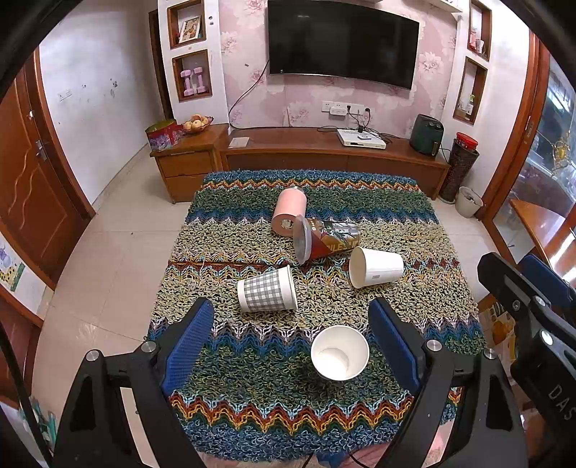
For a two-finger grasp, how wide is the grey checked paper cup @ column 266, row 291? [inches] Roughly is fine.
Approximately 2 in.
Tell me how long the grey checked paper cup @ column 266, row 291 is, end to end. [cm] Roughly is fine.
Approximately 9 cm.
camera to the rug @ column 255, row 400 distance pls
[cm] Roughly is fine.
Approximately 26 cm.
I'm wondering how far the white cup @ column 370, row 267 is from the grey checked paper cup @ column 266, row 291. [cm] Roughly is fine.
Approximately 17 cm.
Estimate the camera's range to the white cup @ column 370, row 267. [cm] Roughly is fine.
Approximately 34 cm.
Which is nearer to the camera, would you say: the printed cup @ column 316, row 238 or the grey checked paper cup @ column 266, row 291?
The grey checked paper cup.
